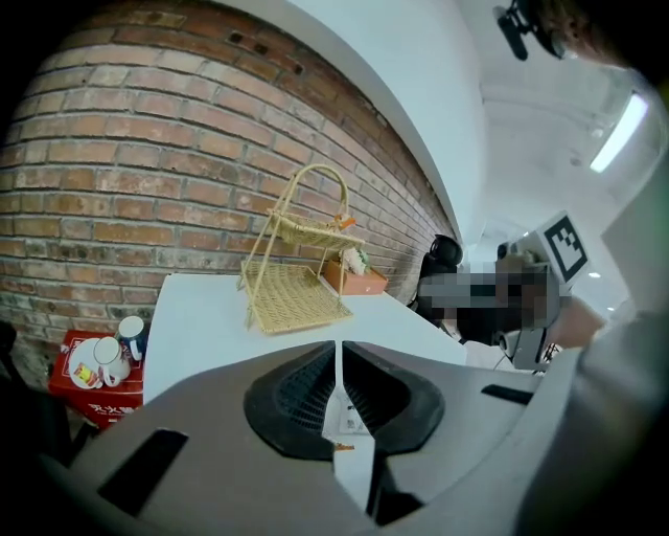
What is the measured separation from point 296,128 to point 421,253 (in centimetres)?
139.8

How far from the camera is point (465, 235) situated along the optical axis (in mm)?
2028

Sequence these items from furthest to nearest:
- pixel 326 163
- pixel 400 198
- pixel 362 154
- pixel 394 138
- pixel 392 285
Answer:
pixel 392 285 > pixel 400 198 > pixel 394 138 > pixel 362 154 > pixel 326 163

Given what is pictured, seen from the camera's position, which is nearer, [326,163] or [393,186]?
[326,163]

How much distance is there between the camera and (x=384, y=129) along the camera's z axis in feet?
1.69

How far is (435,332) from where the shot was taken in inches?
20.29

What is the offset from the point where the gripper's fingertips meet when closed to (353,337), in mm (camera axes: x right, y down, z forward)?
(32, 124, 257)

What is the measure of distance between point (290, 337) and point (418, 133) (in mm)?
778

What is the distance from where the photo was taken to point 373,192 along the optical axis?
64.0cm

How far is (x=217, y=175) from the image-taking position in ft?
0.95

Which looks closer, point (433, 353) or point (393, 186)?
point (433, 353)

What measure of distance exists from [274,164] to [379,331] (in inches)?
21.52

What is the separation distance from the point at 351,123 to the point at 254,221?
45.9cm

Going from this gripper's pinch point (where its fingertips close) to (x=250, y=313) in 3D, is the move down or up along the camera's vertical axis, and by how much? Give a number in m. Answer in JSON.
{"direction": "down", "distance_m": 0.035}

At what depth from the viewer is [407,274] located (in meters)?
1.34

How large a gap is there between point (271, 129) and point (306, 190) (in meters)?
0.20

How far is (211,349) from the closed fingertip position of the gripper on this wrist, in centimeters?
24.8

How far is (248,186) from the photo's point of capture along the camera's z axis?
0.35 metres

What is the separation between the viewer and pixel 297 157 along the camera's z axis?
15.42 inches

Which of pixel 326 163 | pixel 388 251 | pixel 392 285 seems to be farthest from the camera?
pixel 392 285

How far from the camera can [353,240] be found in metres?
0.29

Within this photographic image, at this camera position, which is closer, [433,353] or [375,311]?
[433,353]

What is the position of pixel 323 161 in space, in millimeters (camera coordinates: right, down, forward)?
(-44, -328, 444)

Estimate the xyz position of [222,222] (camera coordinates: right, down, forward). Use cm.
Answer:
(-29.5, -11.1, 34.5)

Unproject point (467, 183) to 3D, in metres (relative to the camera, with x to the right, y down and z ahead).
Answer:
(1.201, -0.755, 1.111)

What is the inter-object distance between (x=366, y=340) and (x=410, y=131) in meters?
0.74

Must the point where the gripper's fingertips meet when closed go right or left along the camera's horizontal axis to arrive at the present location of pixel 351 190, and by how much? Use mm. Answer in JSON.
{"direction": "right", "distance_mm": 46}
